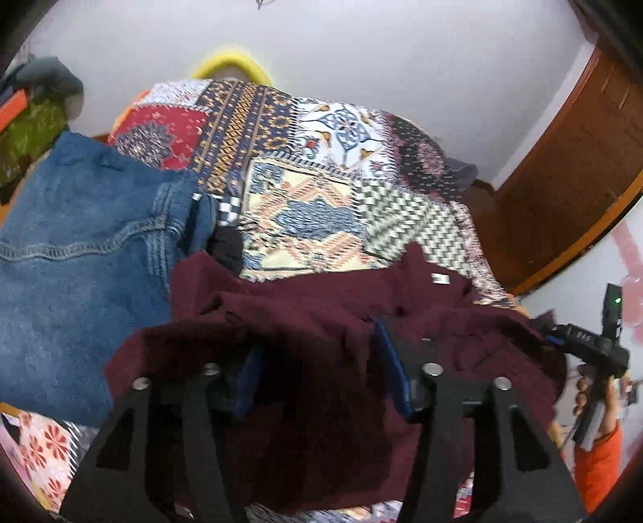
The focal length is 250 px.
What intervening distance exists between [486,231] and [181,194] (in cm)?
175.9

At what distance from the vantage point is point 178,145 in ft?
0.942

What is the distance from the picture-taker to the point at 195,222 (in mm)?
190

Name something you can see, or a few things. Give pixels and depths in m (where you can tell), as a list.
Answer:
- patchwork bed (321, 209): 0.338 m
- blue jeans (80, 250)

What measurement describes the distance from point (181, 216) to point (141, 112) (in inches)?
11.96

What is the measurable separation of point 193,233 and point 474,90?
5.289ft

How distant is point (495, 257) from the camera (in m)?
1.306

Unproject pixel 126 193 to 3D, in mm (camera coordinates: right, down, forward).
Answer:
(-166, -56, 156)

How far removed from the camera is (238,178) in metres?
0.319

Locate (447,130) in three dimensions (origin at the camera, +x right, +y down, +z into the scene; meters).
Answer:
(0.796, -0.817, 1.270)

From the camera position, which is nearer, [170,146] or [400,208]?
[170,146]

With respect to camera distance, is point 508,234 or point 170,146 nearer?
point 170,146

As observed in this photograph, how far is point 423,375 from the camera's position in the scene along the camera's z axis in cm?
7.3

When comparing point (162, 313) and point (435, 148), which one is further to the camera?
point (435, 148)

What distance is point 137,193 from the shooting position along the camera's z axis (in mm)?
159

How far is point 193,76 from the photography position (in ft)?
2.512

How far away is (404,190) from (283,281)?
330 mm

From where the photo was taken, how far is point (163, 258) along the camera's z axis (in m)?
0.132
